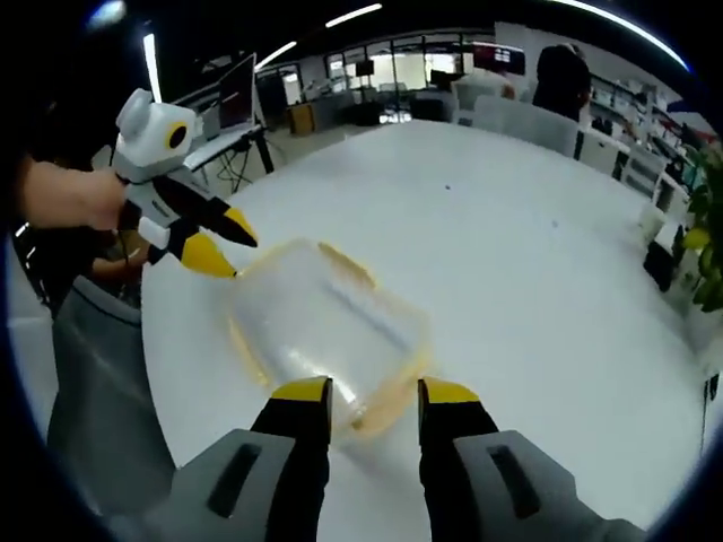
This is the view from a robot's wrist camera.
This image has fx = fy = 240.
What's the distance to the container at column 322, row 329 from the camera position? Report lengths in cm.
23.9 cm
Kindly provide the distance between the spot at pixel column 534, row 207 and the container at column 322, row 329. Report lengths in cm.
40.2 cm
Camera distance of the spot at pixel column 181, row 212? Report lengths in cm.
18.0 cm
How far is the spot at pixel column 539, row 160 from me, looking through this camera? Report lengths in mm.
514 mm
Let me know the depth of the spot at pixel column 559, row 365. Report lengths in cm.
16.7 cm
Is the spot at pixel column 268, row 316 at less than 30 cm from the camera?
Yes
